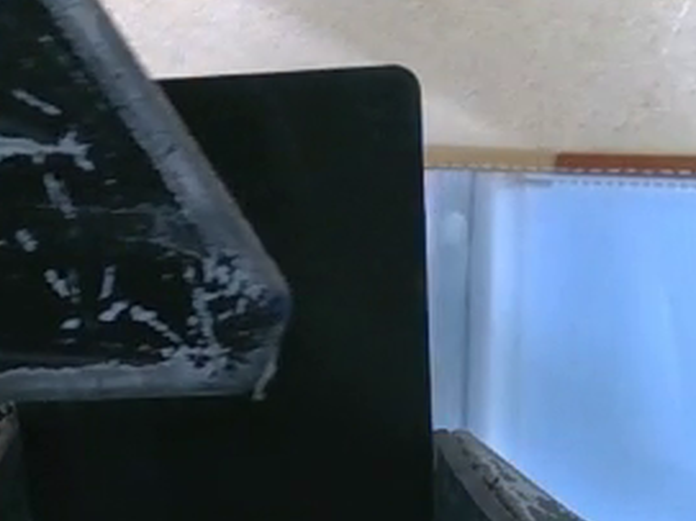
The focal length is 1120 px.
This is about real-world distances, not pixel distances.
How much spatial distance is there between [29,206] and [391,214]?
0.051 m

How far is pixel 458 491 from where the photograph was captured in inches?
5.02

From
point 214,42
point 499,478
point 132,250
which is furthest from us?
point 214,42

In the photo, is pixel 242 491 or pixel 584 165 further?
pixel 584 165

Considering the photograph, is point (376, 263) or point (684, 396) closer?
point (376, 263)

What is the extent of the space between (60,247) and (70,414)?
4.6 cm

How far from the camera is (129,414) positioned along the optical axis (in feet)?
0.454

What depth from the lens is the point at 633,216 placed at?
20.4 cm

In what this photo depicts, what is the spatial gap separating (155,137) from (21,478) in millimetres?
53

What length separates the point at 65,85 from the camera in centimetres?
9.1

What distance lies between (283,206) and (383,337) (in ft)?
0.069

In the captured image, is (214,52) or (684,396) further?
(214,52)

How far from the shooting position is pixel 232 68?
23.6cm

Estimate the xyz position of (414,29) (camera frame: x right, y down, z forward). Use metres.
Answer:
(0.013, -0.046, 0.224)

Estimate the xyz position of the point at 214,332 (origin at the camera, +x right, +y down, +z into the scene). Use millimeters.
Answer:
(-14, 7, 110)

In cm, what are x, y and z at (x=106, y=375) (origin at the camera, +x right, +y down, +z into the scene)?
(-2.3, 1.1, 10.5)

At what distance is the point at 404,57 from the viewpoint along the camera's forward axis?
22.5cm

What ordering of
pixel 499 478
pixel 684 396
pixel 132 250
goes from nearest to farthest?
pixel 132 250, pixel 499 478, pixel 684 396

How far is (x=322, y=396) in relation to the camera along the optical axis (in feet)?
0.461

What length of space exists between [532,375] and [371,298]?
8.3cm

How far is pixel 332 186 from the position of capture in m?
0.132

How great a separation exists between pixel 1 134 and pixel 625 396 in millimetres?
145

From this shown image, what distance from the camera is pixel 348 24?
0.228 meters
